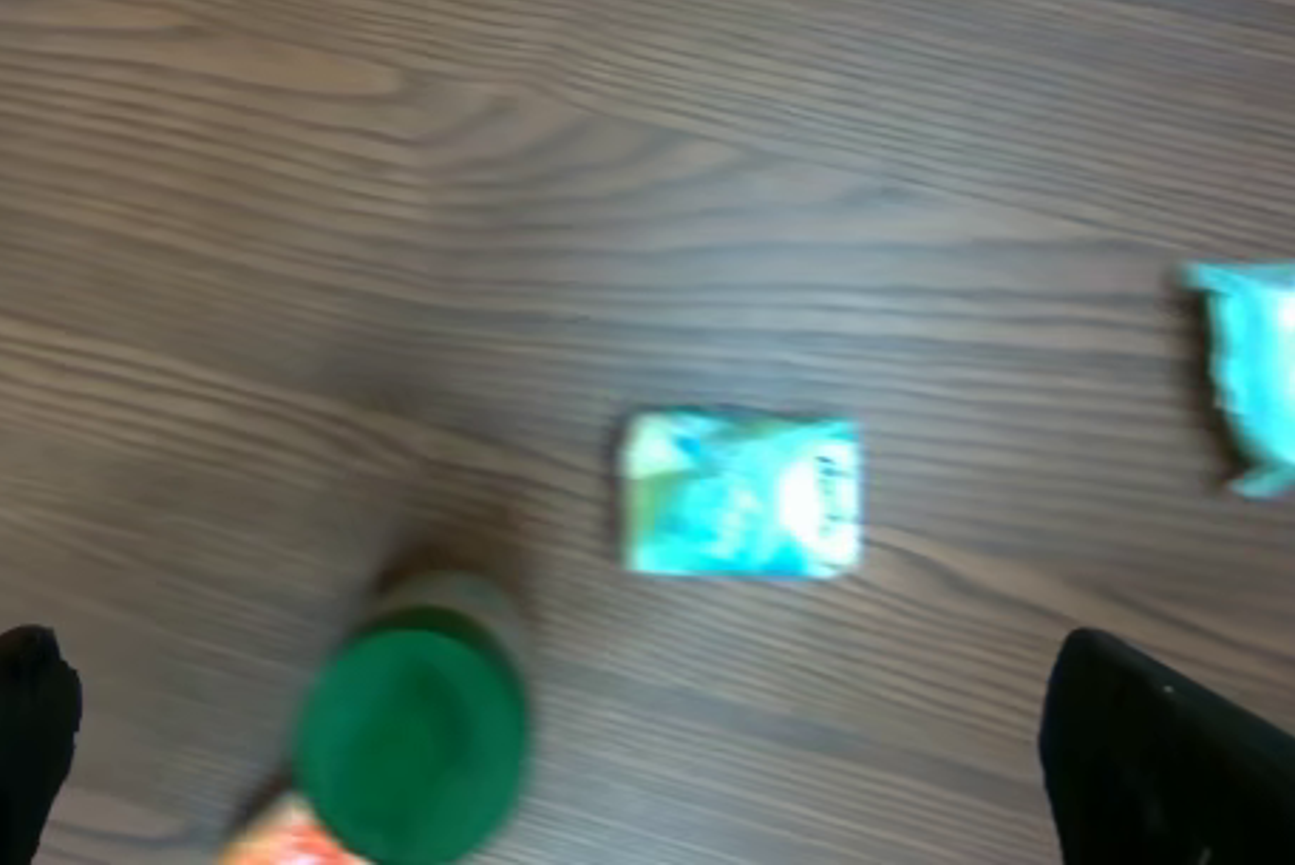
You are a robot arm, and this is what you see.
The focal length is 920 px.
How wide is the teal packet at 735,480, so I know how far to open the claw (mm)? 51 millimetres.
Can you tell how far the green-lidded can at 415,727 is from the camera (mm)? 241 millimetres.
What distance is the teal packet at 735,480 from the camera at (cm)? 29.6 centimetres.
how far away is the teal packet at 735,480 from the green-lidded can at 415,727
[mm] 125 millimetres.
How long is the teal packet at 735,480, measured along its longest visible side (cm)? 7.6 centimetres.
